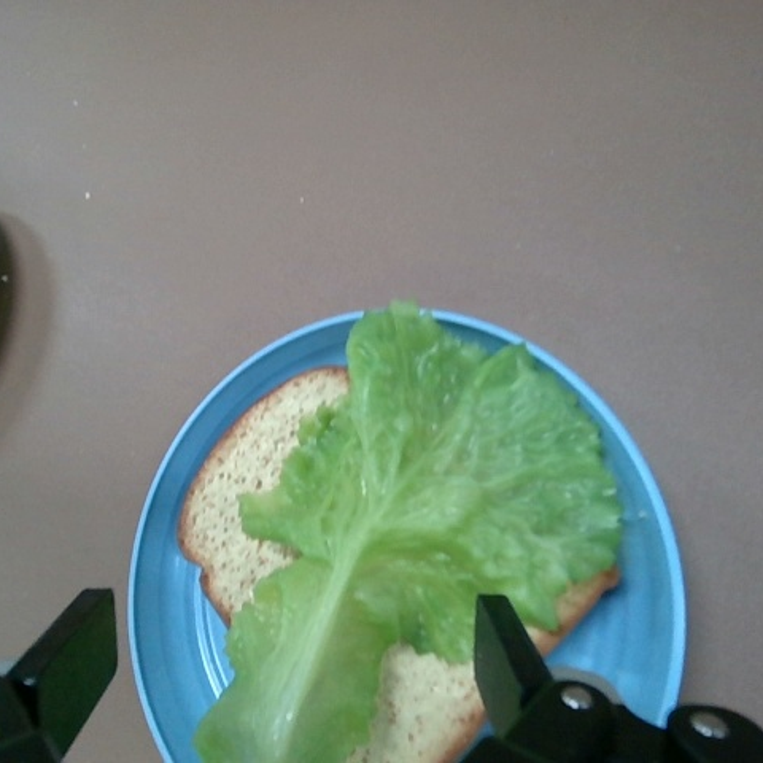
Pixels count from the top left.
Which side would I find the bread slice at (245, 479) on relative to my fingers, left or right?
left
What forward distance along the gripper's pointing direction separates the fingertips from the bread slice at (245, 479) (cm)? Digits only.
7.9
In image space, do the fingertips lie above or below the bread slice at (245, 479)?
below
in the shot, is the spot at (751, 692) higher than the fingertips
no
